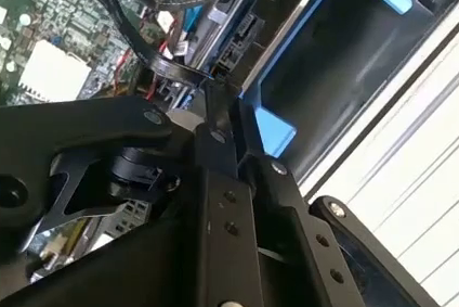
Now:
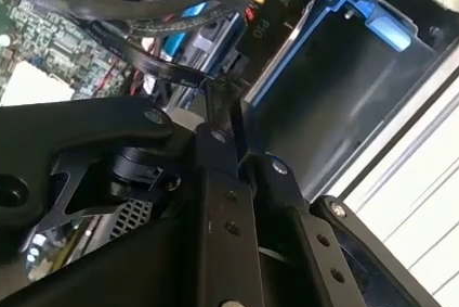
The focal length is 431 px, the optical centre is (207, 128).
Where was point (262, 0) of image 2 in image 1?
out of view
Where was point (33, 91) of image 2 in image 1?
[51, 69]
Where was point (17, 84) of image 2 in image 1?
[36, 62]
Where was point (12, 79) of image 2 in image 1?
[31, 58]
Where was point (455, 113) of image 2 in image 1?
[456, 92]
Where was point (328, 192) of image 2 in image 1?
[335, 148]
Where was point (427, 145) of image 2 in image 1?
[428, 124]
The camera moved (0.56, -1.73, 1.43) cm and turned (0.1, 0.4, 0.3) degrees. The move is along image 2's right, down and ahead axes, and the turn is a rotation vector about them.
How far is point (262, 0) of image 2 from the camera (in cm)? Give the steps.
Same point in image 1: out of view, so can't triangulate
Estimated depth: about 15.7 cm
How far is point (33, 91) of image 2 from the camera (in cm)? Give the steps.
Same point in image 1: (51, 69)
Lens distortion: small
With the camera's turn undone = (51, 69) rotated by (-0.1, -0.4, -0.3) degrees = (47, 70)
Disparity in y = 70 - 91 = -21 px
Pixels from centre = 70 - 128 = -58 px
Depth = (focal length * move down - pixels from centre * move ahead) / disparity = (431 * (-1.73) - (-58) * 1.43) / (-21) = (-745.63 - (-82.94)) / (-21) = -662.69 / (-21) = 31.6 cm
